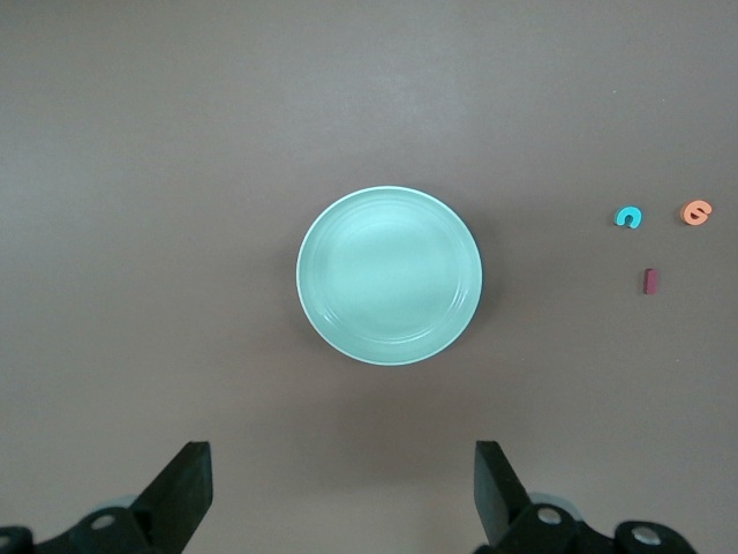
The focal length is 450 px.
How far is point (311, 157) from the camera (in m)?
0.470
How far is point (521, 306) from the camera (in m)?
0.500
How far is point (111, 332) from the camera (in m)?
0.539
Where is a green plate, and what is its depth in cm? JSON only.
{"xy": [390, 266], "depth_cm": 49.3}
